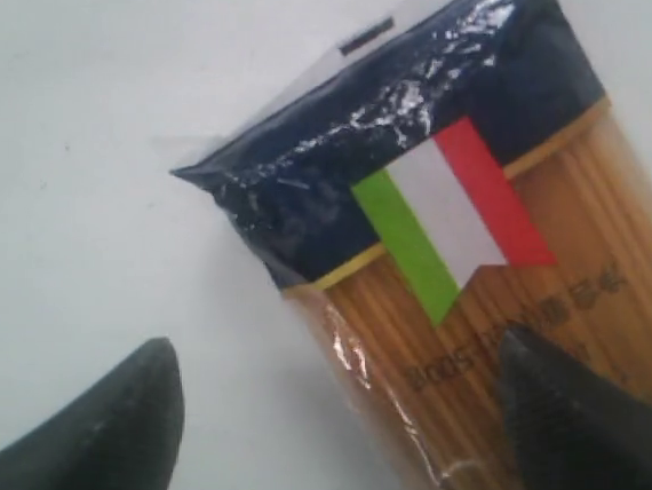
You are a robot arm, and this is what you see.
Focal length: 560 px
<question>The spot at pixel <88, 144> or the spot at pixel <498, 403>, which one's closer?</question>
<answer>Going with the spot at pixel <498, 403>.</answer>
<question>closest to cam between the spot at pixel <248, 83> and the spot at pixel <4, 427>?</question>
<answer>Pretty sure it's the spot at pixel <248, 83>.</answer>
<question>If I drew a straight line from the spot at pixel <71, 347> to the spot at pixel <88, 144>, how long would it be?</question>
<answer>I get 5.7 centimetres.</answer>
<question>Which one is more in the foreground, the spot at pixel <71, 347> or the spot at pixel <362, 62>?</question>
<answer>That's the spot at pixel <362, 62>.</answer>
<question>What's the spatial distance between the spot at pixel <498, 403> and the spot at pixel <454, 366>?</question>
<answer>Roughly 1.1 centimetres in a straight line.</answer>
